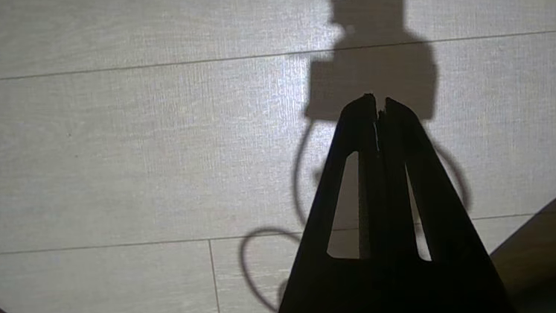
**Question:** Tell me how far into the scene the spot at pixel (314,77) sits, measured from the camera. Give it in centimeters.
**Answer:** 52.0

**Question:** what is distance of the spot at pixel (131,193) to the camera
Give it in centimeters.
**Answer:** 57.6

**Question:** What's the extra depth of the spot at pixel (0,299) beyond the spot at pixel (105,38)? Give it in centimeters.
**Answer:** 8.8

